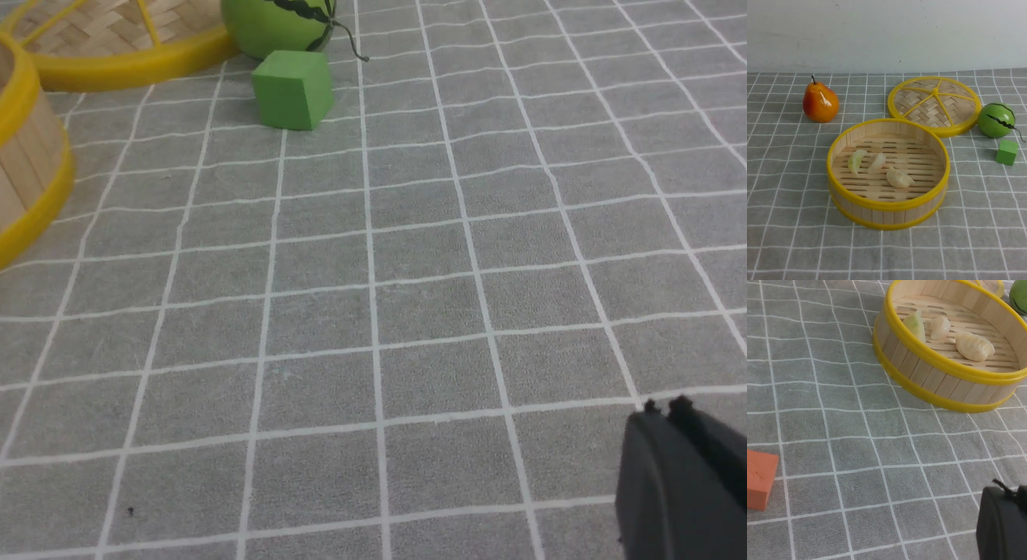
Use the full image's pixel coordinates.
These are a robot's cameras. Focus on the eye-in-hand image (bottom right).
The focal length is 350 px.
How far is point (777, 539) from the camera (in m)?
0.292
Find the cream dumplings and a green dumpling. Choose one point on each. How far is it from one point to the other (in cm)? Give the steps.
Cream dumplings: pixel (974, 347), depth ≈ 48.0 cm
Green dumpling: pixel (915, 324), depth ≈ 46.9 cm
Gap across the image ≈ 8.7 cm
Depth gap = 48.0 − 46.9 = 1.1 cm
Straight-line distance = √(gap across the image² + depth gap²) = √(8.7² + 1.1²) = 8.8 cm
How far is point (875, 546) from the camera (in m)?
0.315
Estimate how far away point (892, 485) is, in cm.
36.1
